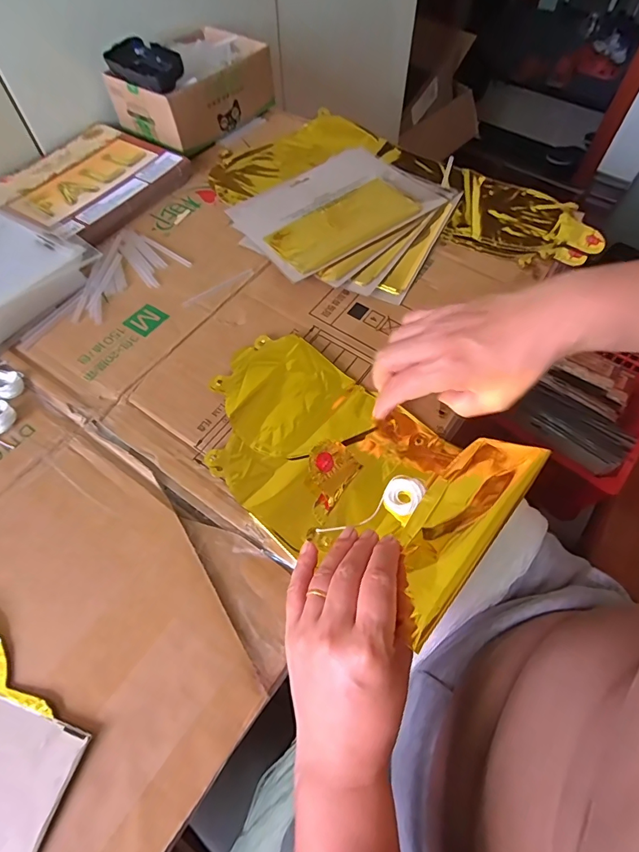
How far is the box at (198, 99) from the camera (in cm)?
57.3
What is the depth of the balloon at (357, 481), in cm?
32.7
